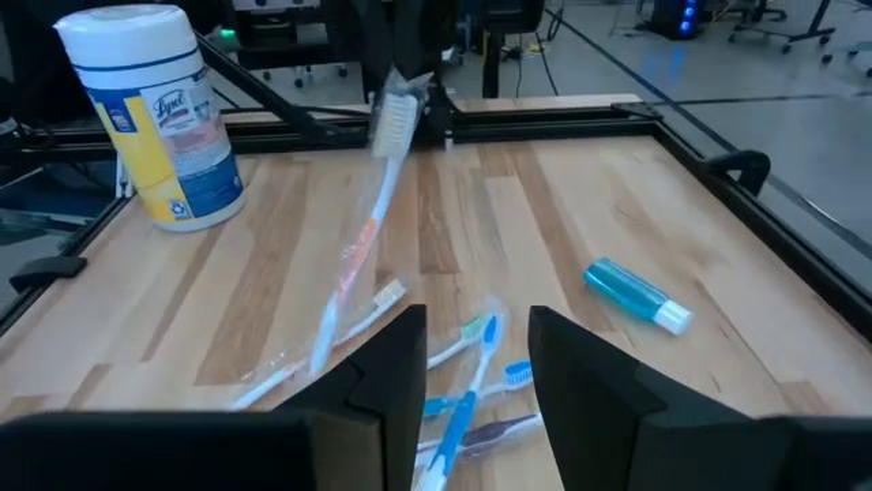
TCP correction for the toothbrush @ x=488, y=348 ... 3 centimeters to the right, 13 centimeters down
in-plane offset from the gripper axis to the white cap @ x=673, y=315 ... 18 centimeters to the right, 12 centimeters down
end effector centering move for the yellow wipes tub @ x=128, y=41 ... 28 centimeters to the left, 9 centimeters up
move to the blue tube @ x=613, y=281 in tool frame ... 15 centimeters to the right, 11 centimeters down, 26 centimeters forward
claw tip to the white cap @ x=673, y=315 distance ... 31 centimeters
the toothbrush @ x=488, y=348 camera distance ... 33 centimeters
